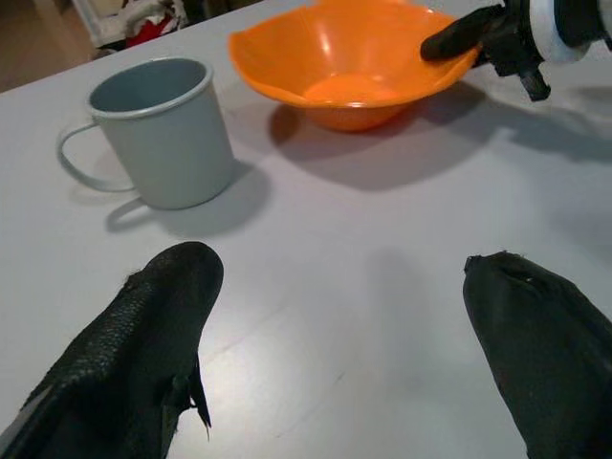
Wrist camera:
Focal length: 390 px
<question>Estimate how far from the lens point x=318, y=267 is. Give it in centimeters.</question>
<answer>Its depth is about 23.7 centimetres.</answer>
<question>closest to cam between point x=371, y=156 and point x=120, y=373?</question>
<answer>Closer: point x=120, y=373</answer>
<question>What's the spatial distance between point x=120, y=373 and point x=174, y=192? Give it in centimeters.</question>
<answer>Roughly 22.6 centimetres in a straight line.</answer>
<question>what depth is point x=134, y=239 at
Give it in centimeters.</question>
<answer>It's about 27.4 centimetres away.</answer>
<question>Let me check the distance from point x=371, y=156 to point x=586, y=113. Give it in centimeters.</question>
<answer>I get 17.5 centimetres.</answer>
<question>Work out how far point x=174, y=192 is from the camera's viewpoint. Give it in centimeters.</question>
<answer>Maybe 27.1 centimetres.</answer>
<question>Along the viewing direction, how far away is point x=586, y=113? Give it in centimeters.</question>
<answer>Somewhere near 30.9 centimetres.</answer>
